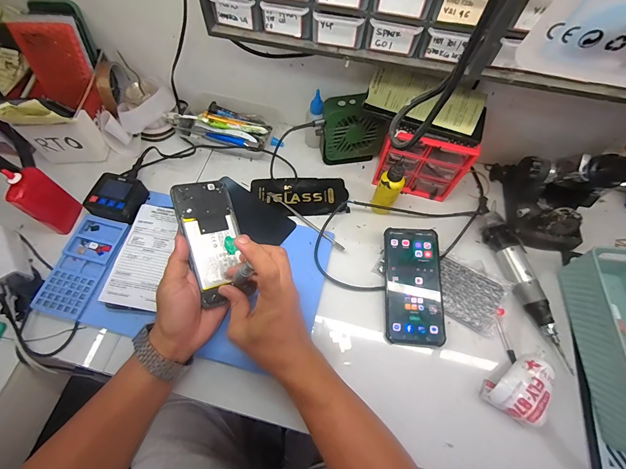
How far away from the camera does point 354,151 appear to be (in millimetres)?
536

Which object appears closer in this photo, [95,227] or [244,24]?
[244,24]

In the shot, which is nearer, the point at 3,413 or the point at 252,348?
the point at 252,348

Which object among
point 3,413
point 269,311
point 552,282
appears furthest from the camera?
point 552,282

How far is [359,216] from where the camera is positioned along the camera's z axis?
51.6cm

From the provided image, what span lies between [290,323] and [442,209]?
342 millimetres

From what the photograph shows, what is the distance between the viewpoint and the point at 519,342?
439mm

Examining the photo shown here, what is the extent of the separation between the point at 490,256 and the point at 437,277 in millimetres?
112

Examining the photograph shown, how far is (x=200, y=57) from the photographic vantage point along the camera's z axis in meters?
0.512

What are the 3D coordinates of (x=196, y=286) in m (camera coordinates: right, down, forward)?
(-0.142, 0.062, 0.370)

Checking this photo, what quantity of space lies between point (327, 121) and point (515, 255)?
338 millimetres

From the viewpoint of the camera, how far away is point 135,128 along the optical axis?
0.526 meters

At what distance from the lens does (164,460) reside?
0.485m

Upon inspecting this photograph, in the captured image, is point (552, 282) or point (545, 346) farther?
point (552, 282)

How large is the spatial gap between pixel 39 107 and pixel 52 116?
0.065 ft

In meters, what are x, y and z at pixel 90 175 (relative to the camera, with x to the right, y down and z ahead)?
(-0.404, -0.106, 0.547)

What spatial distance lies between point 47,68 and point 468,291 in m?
0.731

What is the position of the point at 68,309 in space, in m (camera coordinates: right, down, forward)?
(-0.335, 0.103, 0.410)

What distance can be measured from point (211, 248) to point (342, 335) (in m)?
0.212

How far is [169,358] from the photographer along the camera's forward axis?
1.157 ft

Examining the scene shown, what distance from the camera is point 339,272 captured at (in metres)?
0.467

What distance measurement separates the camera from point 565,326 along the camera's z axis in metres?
0.458

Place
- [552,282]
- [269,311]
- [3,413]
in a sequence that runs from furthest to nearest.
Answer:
[552,282]
[3,413]
[269,311]
